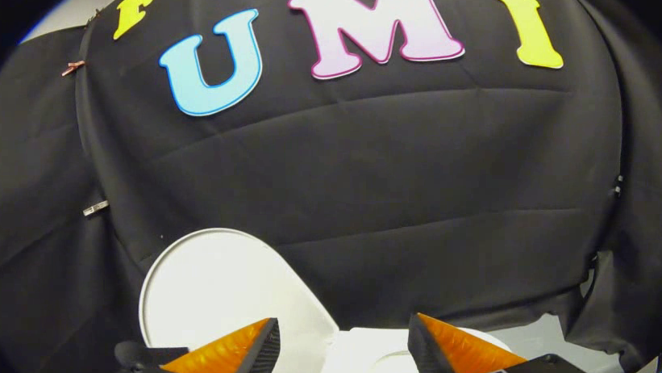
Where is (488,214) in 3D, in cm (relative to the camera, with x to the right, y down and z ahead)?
(41.6, 7.3, 61.1)

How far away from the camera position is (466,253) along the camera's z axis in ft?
2.176

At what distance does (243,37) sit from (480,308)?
1.203m

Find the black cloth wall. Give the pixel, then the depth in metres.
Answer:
(385, 183), 0.628 metres

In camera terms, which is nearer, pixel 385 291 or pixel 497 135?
pixel 497 135

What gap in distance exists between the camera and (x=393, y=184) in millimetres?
624

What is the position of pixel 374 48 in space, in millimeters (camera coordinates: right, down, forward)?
(90, -354, 508)

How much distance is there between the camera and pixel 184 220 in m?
0.765

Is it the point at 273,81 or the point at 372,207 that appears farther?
the point at 372,207

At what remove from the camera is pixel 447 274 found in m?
0.701

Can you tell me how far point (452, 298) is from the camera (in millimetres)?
733

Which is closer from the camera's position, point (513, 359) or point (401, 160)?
point (513, 359)

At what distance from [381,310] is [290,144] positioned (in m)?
0.671

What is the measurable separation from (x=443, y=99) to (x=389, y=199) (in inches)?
12.08

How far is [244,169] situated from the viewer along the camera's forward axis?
0.667m

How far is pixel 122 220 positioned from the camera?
0.756 meters

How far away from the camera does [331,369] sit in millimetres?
421

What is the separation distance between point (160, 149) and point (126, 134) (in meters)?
0.186
